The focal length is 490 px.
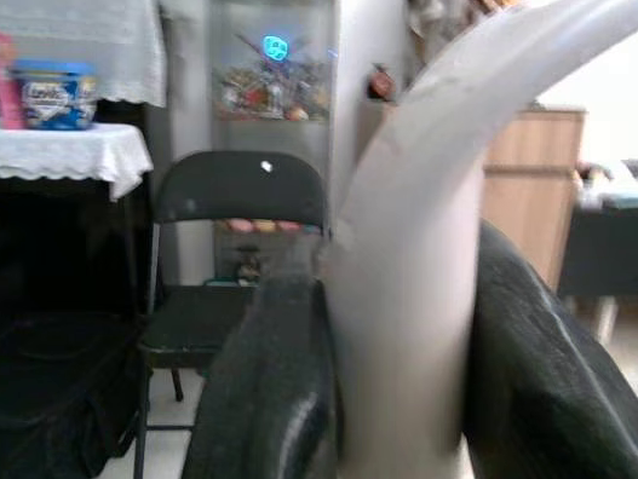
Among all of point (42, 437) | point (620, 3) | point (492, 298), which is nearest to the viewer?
point (492, 298)

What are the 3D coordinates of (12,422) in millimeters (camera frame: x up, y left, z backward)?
(-348, 580, -921)

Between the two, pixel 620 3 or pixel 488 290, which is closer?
pixel 488 290

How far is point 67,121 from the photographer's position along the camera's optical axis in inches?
48.88

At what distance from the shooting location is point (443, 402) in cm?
6.8

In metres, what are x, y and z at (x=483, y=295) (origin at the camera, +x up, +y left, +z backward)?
(-0.008, -0.022, -0.065)

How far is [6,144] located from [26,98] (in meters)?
0.133

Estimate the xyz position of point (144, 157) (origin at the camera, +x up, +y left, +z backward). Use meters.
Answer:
(0.227, 0.485, -1.371)

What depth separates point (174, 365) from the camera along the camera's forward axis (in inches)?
35.90

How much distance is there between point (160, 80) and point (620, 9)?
145.1 cm

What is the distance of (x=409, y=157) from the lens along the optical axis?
0.260ft

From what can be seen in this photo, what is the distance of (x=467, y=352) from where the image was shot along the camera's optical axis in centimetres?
6.6

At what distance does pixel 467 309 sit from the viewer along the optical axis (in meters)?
0.065

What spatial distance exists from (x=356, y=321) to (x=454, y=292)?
0.014 meters

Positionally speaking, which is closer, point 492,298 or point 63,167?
point 492,298

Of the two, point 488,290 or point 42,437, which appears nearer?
point 488,290

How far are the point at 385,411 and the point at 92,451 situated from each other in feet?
3.874

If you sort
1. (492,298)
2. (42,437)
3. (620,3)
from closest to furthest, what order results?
(492,298) < (620,3) < (42,437)

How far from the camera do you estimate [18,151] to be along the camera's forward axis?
117.1 centimetres

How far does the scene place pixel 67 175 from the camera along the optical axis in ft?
3.868

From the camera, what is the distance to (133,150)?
1.315 m
